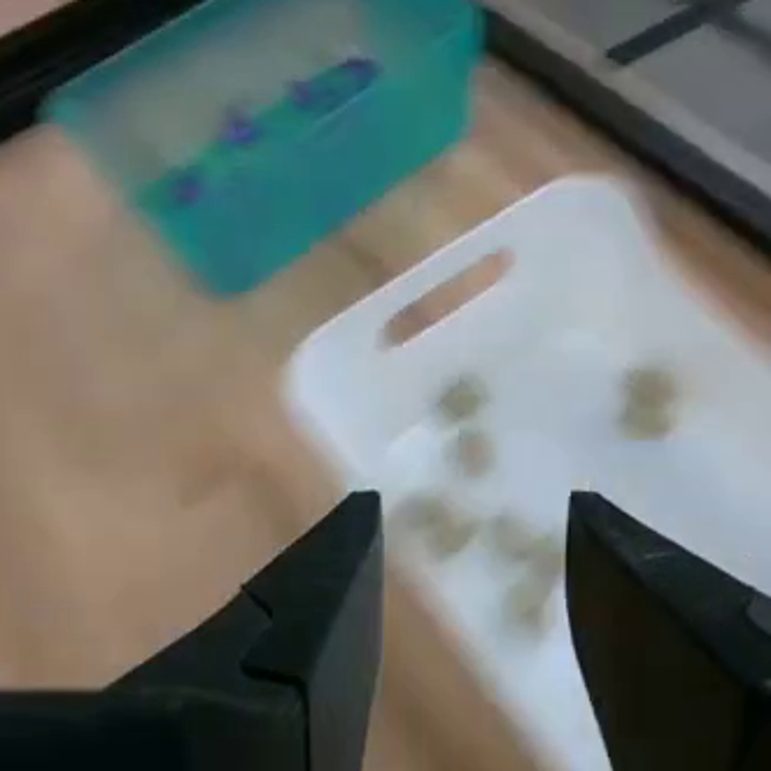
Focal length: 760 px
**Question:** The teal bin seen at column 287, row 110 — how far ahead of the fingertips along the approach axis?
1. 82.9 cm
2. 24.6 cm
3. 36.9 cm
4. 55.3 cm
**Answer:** 3

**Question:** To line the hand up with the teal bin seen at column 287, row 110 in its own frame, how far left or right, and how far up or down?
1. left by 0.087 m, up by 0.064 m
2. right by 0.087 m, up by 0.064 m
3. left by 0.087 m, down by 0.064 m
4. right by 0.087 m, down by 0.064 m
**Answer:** 1

